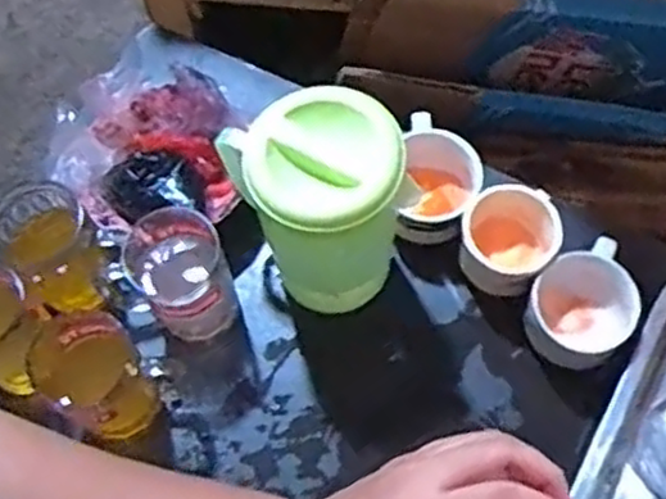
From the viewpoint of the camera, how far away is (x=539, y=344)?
69.8cm

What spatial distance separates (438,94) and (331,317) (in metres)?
0.26

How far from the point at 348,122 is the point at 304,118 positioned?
32 millimetres

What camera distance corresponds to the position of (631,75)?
3.108 feet

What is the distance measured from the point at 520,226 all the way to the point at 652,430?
0.19 meters

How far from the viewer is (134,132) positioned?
79.5 cm

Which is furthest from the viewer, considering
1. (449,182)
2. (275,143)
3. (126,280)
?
(449,182)

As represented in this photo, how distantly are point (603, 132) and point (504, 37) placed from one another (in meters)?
0.15

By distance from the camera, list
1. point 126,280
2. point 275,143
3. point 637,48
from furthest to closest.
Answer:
point 637,48 → point 126,280 → point 275,143

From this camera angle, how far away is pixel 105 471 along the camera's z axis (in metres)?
0.45

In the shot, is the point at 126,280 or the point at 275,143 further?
the point at 126,280

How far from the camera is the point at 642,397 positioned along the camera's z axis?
2.324 feet

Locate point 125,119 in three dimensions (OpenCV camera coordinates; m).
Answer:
(-0.190, -0.119, 0.788)

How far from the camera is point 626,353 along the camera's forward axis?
0.70 m

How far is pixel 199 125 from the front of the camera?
81.2 centimetres

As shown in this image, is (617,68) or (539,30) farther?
(617,68)

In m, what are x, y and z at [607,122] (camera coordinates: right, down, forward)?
(0.282, -0.131, 0.886)

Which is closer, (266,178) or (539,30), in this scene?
(266,178)

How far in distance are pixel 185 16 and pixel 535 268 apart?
20.12 inches

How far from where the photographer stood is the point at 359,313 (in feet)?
2.50

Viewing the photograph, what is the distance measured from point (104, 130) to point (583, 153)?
0.51 metres

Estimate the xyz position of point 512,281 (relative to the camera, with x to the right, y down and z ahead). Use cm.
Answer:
(14.6, 2.5, 71.1)

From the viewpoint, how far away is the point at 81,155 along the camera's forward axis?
762 mm
